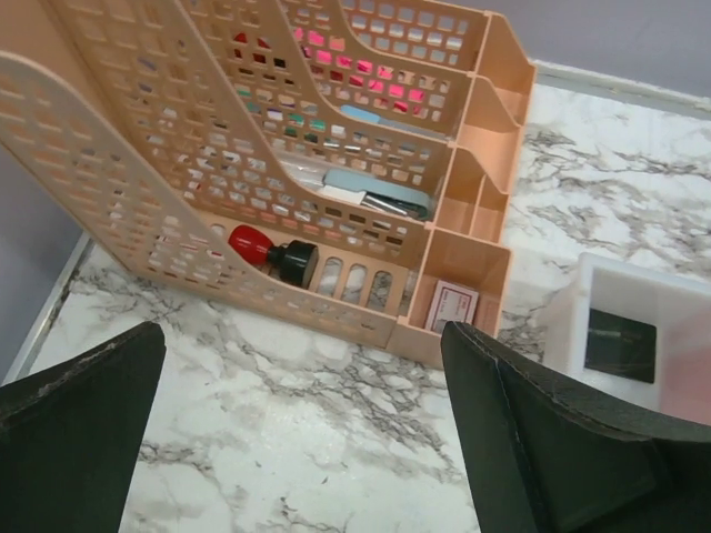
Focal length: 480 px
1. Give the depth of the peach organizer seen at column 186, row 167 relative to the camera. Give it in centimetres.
The peach organizer seen at column 186, row 167 sits about 39 centimetres away.
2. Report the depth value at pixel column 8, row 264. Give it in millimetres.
Estimated at 407 millimetres.
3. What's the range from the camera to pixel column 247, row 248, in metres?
Close to 0.42 metres.
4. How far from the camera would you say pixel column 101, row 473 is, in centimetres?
The depth is 10 centimetres.
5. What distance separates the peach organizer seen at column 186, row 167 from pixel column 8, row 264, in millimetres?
About 188 millimetres.
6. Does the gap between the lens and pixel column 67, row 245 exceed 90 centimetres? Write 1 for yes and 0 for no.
0
